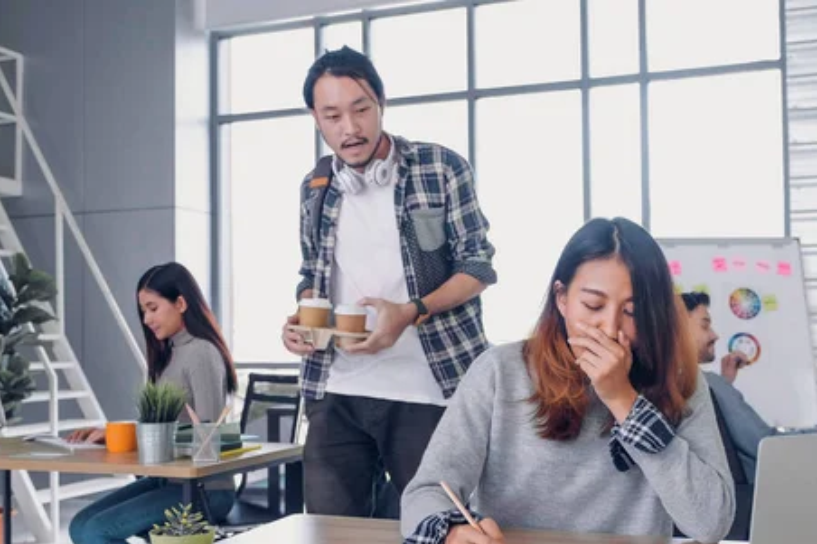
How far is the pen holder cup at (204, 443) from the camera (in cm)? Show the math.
Edge pixels: (206, 423), (206, 463)
Real size ≈ 10.8 cm
Size in the image = 463 − 423 = 40 px
Focal length ≈ 950 px
Depth = focal length × real size / size in the image = 950 × 10.8 / 40 = 256.5 cm
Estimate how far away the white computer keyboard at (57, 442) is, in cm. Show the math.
Edge pixels: (22, 439), (103, 447)
Real size ≈ 24.3 cm
Size in the image = √((103 − 22)² + (447 − 439)²) = 81 px
Depth = focal length × real size / size in the image = 950 × 24.3 / 81 = 285.0 cm
